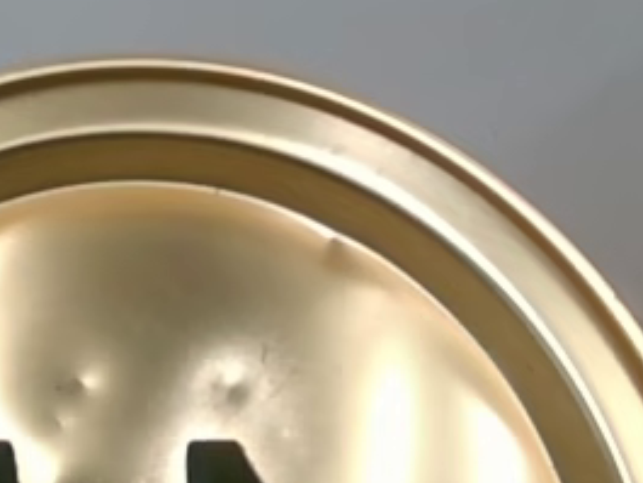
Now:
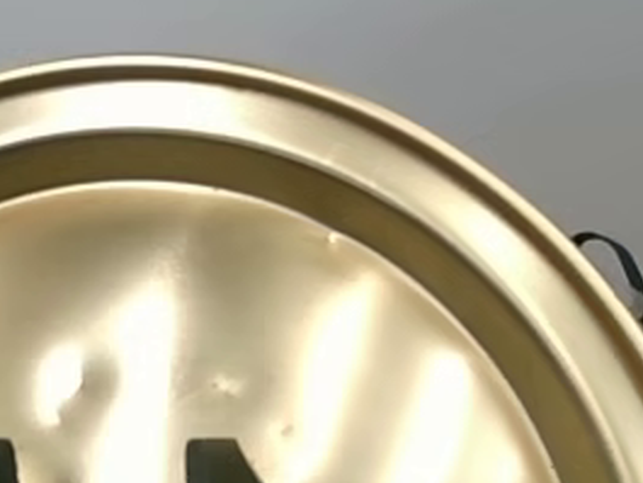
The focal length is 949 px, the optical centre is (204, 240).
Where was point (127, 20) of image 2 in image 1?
out of view
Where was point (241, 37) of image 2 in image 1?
out of view
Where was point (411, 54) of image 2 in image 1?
out of view
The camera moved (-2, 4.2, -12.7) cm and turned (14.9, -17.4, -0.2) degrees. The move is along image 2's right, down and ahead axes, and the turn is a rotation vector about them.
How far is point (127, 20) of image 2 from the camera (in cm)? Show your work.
Same point in image 1: out of view, so can't triangulate
Depth ≈ 55.8 cm
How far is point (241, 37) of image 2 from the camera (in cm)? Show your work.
Same point in image 1: out of view, so can't triangulate
Depth ≈ 54.8 cm
